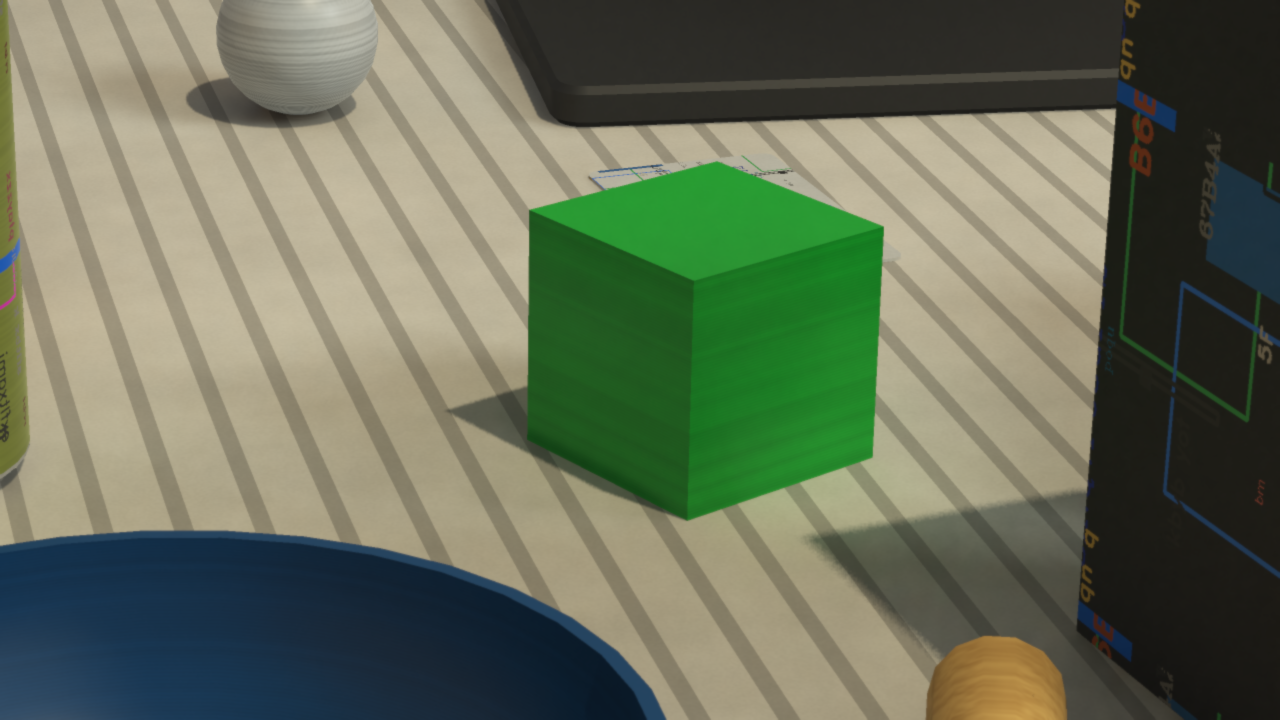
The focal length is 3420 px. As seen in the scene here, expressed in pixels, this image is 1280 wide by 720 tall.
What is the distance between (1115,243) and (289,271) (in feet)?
0.899

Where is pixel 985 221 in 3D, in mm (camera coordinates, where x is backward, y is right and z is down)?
(-891, 90, -36)

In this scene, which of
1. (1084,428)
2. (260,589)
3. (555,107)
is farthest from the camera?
(555,107)

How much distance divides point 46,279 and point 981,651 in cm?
31.8

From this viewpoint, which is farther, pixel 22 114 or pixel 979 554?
pixel 22 114

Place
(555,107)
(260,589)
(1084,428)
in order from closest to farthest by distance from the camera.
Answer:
(260,589) < (1084,428) < (555,107)

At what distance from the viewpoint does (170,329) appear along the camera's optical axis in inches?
31.85

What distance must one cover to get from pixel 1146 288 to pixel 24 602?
0.210 meters

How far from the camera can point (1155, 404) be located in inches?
24.82

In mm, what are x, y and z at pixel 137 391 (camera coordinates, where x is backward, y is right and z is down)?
(-774, -114, 7)

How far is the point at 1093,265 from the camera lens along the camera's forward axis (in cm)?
86.2

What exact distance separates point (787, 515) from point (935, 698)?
0.121 m

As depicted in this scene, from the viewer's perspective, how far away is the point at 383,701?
584mm

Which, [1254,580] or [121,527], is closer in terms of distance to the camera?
[1254,580]

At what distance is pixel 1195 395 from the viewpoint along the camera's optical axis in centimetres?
61.7

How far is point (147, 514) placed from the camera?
0.713 metres

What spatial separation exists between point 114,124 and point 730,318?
0.987ft

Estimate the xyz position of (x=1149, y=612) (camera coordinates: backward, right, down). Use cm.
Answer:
(-64.3, 9.6, 4.7)

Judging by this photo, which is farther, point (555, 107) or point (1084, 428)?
point (555, 107)

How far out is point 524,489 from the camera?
2.389ft

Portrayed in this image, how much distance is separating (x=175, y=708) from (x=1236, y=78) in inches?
8.37

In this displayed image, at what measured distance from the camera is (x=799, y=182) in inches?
35.98

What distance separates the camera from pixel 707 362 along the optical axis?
705mm
